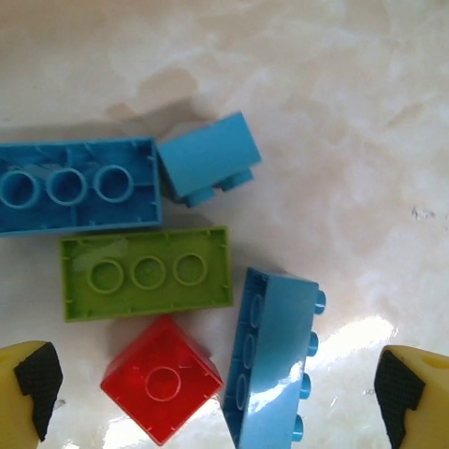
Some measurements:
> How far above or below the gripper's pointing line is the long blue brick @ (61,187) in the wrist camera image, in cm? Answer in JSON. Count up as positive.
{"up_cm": 2.8}
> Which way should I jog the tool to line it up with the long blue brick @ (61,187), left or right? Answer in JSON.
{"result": "left"}
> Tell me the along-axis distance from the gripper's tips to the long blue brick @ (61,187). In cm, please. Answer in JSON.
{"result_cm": 5.3}
